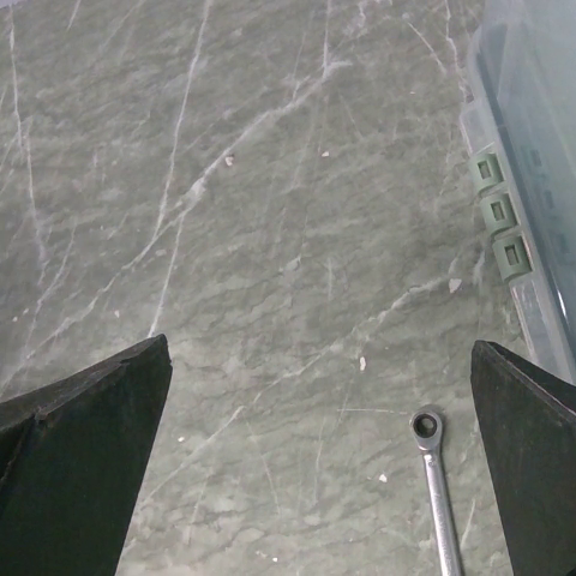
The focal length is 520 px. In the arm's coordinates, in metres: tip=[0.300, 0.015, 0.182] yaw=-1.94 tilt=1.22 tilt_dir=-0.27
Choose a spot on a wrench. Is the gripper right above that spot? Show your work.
Wrench: at (427, 425)
Where the gripper would land: (411, 409)
Offset right in the image ≈ 0.009 m
Offset up in the image ≈ -0.009 m
Image right, in the arm's axes = (cos(yaw), sin(yaw)) = (cos(-1.94), sin(-1.94)) = (-0.361, -0.933)
Image up, in the arm's axes = (-sin(yaw), cos(yaw)) = (0.933, -0.361)
Move = offset right × image right + offset up × image up = 0.009 × (-0.361, -0.933) + (-0.009) × (0.933, -0.361) = (-0.012, -0.005) m
Goal = tip + move = (0.300, 0.015) + (-0.012, -0.005) = (0.288, 0.010) m
Length of the move = √((-0.012)² + (-0.005)²) = 0.013 m
Lined up (within 0.02 m)? 0.013 < 0.02, so yes
